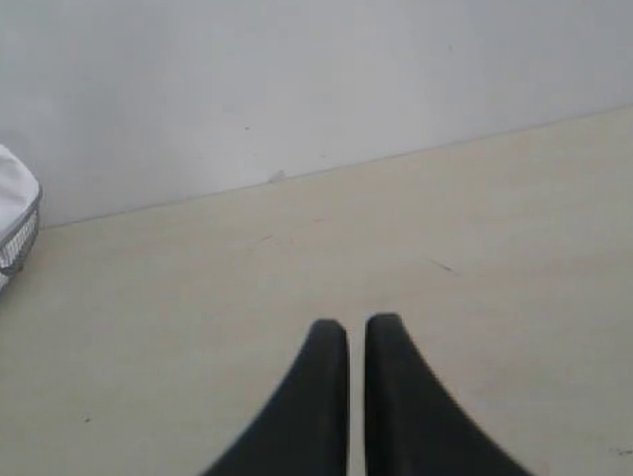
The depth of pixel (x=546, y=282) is 45.0 centimetres.
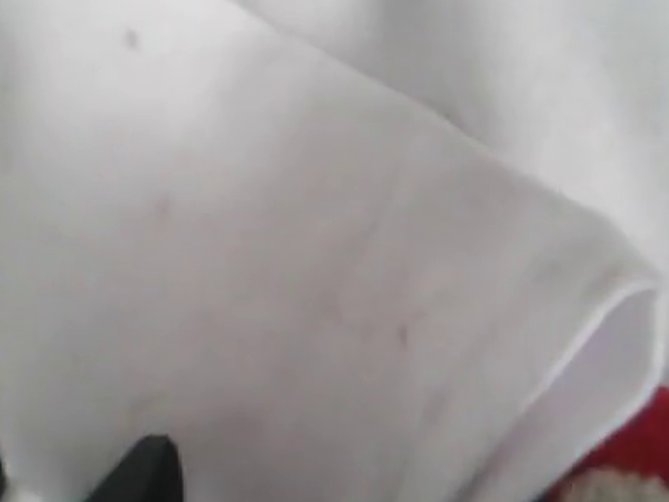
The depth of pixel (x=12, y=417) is 15.7 centimetres.
